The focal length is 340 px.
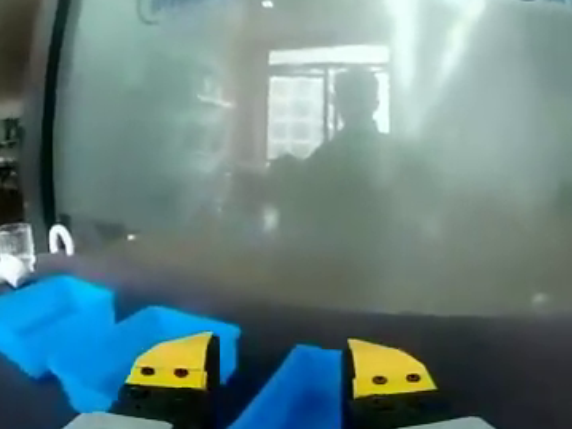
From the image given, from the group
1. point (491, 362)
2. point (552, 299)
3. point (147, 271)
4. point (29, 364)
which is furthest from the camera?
point (147, 271)

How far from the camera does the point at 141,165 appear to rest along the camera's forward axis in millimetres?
599

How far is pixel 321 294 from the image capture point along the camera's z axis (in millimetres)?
523

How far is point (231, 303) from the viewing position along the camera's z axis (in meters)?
0.501

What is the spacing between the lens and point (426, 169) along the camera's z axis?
43.6 centimetres

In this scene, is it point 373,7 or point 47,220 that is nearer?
point 373,7

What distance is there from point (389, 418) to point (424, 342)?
1.209ft

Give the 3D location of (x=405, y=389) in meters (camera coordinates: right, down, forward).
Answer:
(0.030, 0.046, 0.075)

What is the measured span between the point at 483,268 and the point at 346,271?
208 mm

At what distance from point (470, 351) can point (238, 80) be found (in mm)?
511

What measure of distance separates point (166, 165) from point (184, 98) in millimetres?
124

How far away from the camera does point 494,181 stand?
0.405 metres

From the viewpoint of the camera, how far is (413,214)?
1.489 ft

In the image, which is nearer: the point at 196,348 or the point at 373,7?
the point at 196,348

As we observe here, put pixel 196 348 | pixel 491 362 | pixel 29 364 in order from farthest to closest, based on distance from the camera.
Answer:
pixel 491 362 > pixel 29 364 > pixel 196 348

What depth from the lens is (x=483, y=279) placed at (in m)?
0.434

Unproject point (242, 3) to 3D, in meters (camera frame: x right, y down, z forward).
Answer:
(-0.072, -0.343, 0.475)

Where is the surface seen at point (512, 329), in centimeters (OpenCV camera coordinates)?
(31.1, 16.8, 37.5)

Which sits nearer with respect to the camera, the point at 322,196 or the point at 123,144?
the point at 322,196

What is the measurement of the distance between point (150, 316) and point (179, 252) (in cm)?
26.8

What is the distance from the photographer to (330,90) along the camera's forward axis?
0.459 meters

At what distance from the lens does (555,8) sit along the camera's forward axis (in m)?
0.314

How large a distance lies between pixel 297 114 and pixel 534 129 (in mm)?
353
